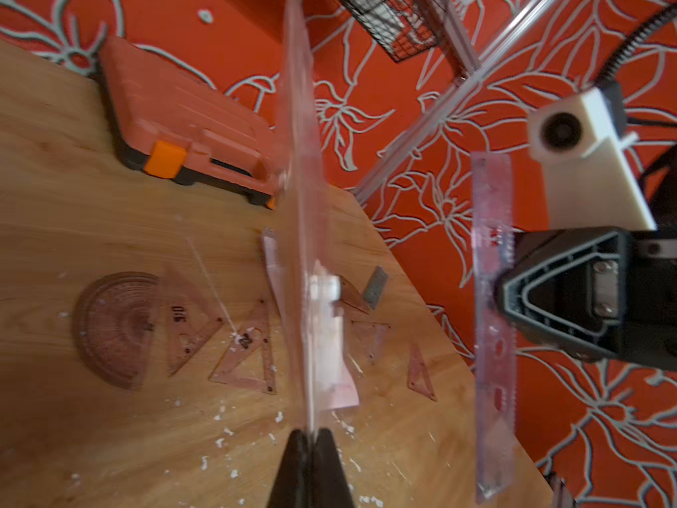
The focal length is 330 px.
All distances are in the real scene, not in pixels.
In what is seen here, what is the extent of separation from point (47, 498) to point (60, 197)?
218 mm

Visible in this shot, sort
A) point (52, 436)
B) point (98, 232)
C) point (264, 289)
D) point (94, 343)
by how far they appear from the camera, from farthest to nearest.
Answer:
point (264, 289), point (98, 232), point (94, 343), point (52, 436)

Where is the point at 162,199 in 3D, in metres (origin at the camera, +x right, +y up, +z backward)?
(-0.198, 0.058, -0.359)

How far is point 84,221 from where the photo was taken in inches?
10.69

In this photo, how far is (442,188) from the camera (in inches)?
33.50

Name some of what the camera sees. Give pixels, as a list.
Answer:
- transparent ruler [492, 371]

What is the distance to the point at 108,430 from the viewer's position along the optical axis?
0.194 meters

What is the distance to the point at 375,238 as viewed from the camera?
0.804m

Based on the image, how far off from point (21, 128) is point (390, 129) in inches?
29.02

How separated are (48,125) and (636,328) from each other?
48.5 centimetres

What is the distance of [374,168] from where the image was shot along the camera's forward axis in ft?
3.024

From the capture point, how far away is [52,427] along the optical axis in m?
0.176

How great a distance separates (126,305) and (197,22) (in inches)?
16.47

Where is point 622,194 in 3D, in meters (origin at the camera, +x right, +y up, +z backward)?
(0.157, 0.031, -0.202)

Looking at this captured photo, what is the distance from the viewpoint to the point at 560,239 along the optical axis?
0.645ft

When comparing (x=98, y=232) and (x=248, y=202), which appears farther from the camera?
(x=248, y=202)

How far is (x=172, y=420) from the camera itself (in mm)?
226

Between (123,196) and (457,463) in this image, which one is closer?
(123,196)
